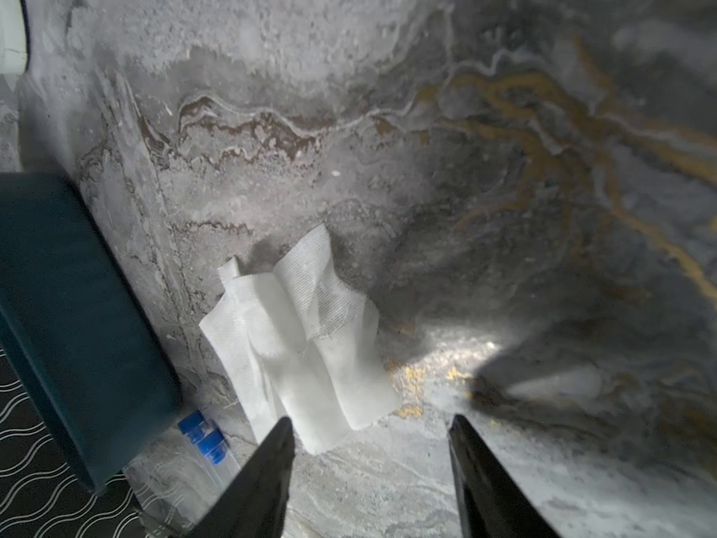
Measured left/right from the fingertips, the white tissue seen at 290,327 sits 0.036 m to the left.
Depth-wise, along the approach, the white tissue seen at 290,327 lies in front of the fingers by 0.039 m.
In the wrist camera image, the vertical offset of the white tissue seen at 290,327 from the gripper's pointing line is 0.009 m up.
